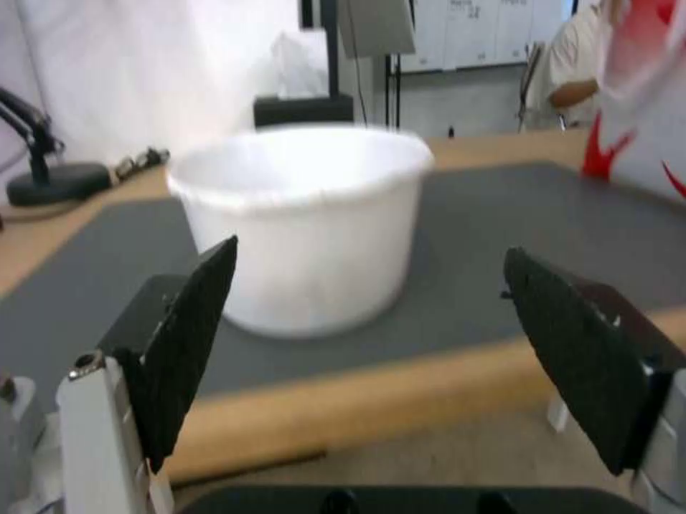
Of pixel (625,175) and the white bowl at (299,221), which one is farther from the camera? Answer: Pixel (625,175) is farther.
